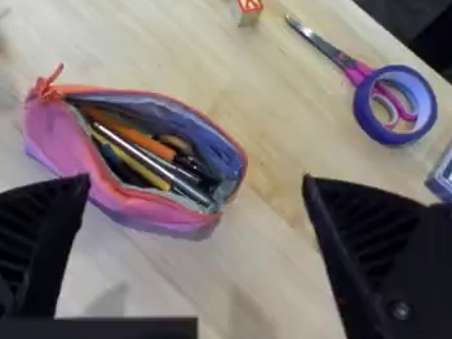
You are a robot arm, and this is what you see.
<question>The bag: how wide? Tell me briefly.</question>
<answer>The bag: about 12.3cm.</answer>
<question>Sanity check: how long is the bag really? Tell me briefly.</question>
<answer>21.2cm end to end.</answer>
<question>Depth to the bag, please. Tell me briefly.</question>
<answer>Roughly 42.5cm.</answer>
